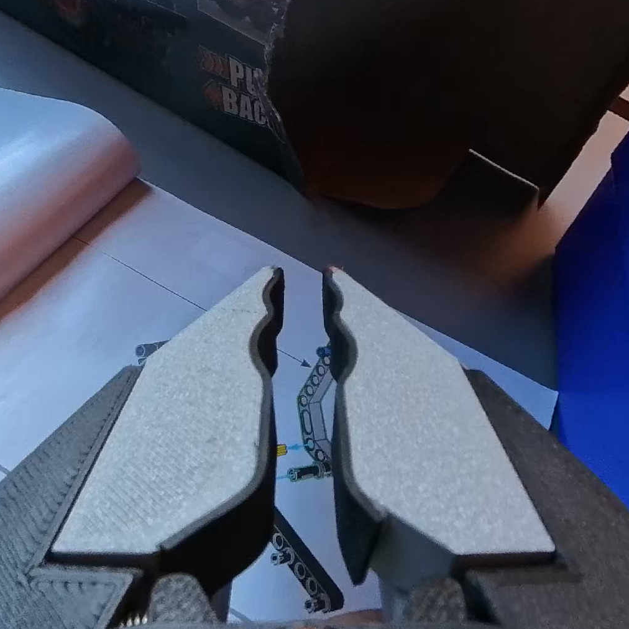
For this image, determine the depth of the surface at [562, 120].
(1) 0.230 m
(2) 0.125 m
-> 1
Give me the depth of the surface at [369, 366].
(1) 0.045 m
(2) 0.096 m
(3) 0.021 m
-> 2
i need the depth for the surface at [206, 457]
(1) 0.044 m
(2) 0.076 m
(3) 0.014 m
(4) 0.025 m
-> 2
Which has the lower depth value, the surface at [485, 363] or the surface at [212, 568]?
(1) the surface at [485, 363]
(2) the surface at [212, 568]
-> 2
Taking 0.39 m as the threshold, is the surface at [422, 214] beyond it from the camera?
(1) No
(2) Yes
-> 1
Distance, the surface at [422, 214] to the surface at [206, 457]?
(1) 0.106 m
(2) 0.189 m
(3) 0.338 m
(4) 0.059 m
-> 2
